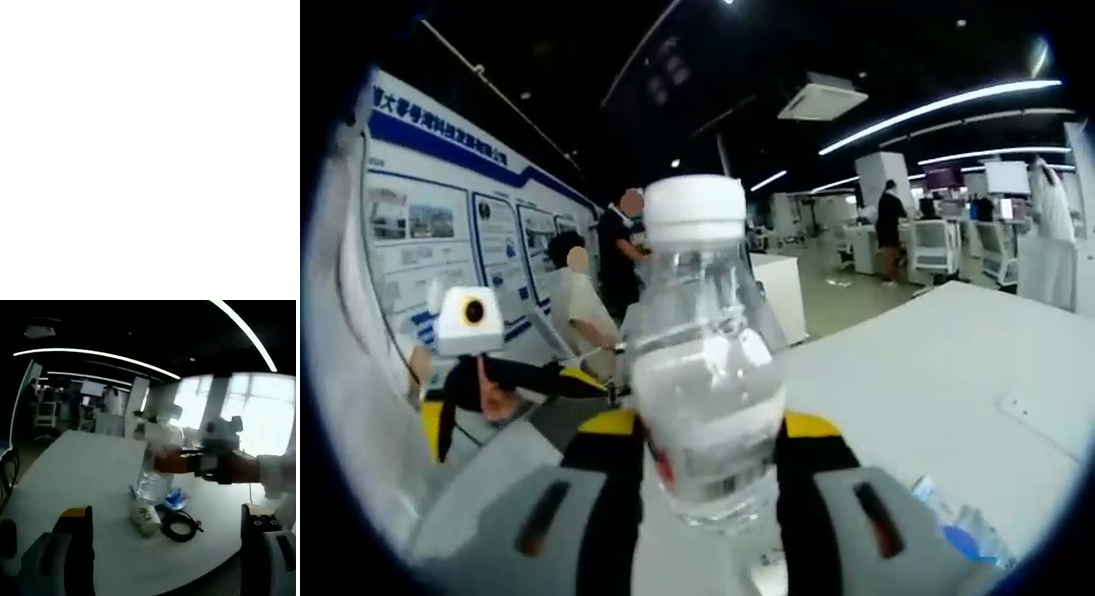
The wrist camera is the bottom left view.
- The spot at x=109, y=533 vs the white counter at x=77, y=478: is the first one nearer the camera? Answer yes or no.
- yes
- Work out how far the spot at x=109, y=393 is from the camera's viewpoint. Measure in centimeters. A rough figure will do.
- 251 cm
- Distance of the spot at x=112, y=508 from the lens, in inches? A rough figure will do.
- 14 in
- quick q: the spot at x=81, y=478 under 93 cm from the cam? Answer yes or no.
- yes
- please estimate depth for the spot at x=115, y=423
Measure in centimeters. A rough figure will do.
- 174 cm
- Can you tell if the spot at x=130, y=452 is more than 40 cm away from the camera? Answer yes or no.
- yes
